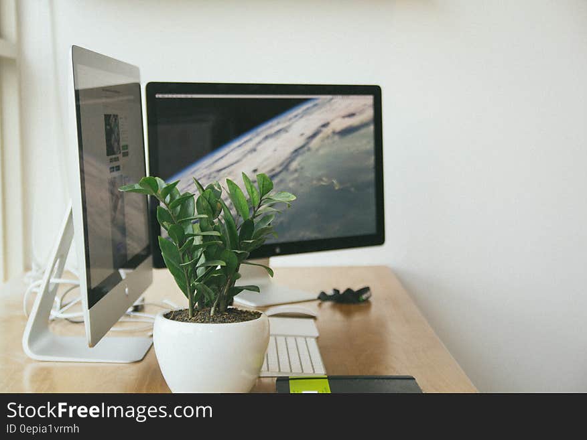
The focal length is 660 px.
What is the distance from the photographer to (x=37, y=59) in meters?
1.86

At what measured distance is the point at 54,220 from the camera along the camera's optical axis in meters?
1.91

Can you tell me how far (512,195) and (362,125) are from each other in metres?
0.69

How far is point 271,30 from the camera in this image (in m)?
1.89

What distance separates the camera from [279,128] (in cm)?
143

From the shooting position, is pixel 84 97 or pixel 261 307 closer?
pixel 84 97

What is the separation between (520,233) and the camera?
1991 mm

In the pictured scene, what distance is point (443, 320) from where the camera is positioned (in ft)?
6.66

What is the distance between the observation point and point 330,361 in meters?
1.10

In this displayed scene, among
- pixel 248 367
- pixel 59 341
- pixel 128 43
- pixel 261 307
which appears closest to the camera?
pixel 248 367

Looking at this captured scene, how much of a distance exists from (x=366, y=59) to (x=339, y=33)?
0.11m

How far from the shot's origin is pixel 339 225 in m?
1.52

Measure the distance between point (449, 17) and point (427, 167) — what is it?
438 mm

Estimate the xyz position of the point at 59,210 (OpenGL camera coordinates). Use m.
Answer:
(-0.67, 0.03, -1.90)

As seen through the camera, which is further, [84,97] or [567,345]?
[567,345]

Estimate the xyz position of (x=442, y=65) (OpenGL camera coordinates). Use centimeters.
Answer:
(43, 45, -193)

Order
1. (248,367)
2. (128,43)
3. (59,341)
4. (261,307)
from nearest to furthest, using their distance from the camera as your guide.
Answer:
(248,367)
(59,341)
(261,307)
(128,43)

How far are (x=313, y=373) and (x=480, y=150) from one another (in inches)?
45.5

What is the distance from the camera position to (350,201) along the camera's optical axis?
1525 millimetres

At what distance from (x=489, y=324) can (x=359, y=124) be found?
0.87m

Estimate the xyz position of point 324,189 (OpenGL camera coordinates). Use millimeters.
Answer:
(70, 68, -1489)

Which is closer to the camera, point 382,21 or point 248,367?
point 248,367

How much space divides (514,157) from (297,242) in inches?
33.2
